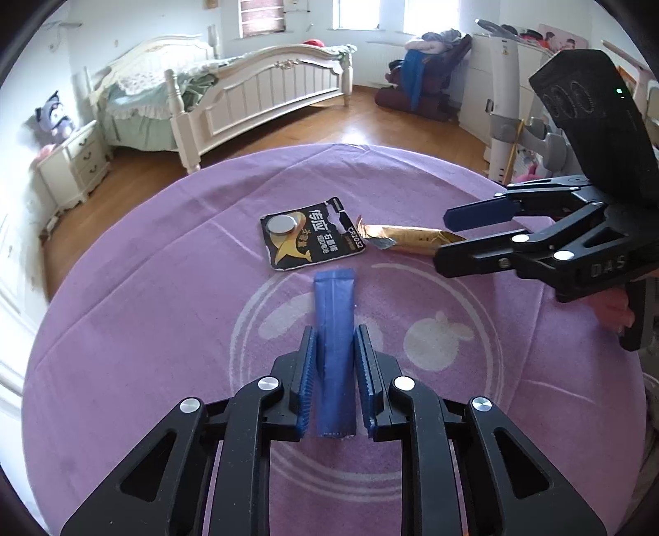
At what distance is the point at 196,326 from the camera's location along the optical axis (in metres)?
0.132

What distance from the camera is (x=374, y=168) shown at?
231 millimetres

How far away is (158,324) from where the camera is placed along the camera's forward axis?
13.0 centimetres

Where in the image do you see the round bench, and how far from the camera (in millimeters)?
(136, 297), 138 millimeters

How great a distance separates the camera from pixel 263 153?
0.246 meters

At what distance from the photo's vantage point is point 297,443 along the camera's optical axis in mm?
99

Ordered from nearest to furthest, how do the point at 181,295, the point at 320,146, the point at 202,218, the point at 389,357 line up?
the point at 389,357 → the point at 181,295 → the point at 202,218 → the point at 320,146

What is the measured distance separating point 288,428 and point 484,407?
6.1 centimetres

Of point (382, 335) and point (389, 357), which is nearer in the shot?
point (389, 357)

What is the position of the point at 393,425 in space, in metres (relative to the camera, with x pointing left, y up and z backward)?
(-0.018, -0.044, -0.064)

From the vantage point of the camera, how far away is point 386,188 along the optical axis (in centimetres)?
21.6

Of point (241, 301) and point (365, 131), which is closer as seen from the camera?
point (241, 301)

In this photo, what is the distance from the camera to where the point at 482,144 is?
1.820 m

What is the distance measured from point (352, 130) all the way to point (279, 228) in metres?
1.937

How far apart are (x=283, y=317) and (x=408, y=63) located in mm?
2730

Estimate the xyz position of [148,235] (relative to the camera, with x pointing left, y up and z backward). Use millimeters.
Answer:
(154, 34, -172)

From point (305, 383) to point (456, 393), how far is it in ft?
0.282

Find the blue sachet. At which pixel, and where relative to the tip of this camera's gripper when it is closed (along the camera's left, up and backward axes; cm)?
(335, 354), offset (-0.2, -0.2, 1.6)

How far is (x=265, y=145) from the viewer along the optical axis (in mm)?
1565
